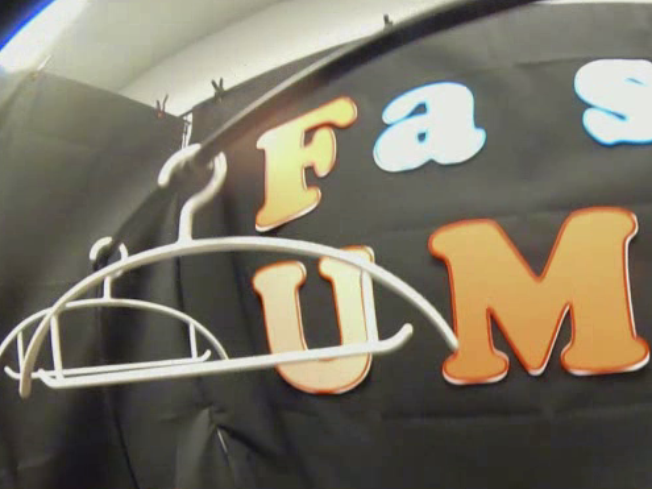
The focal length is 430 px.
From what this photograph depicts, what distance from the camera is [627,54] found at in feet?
2.337

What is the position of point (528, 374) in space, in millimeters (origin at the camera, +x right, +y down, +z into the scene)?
(361, 267, 664)

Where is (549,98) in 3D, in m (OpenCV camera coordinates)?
(0.430, -0.384, 0.779)

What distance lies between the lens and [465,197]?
818 mm

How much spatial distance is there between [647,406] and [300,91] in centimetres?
76.6

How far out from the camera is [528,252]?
2.366 ft

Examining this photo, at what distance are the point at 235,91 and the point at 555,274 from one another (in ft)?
3.800

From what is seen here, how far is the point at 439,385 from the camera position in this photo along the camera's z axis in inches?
29.72

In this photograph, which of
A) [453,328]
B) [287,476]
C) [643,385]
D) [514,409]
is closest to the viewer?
[643,385]

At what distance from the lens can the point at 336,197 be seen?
3.210 feet

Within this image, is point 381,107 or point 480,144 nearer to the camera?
point 480,144

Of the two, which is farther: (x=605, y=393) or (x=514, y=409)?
(x=514, y=409)

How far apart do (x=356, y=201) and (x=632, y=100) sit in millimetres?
646

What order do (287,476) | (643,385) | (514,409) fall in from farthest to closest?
(287,476)
(514,409)
(643,385)

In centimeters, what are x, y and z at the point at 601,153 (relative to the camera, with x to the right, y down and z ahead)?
(50.7, -23.3, 69.3)

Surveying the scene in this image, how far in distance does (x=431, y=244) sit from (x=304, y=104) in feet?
1.958

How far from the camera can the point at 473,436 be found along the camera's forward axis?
2.270ft

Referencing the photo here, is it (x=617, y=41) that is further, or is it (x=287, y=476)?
(x=287, y=476)

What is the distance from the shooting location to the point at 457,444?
70.5cm

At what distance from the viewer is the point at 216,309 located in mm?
1092

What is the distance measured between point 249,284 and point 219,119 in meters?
0.634

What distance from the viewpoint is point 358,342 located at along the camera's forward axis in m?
0.866

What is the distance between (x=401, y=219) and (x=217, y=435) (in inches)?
31.51
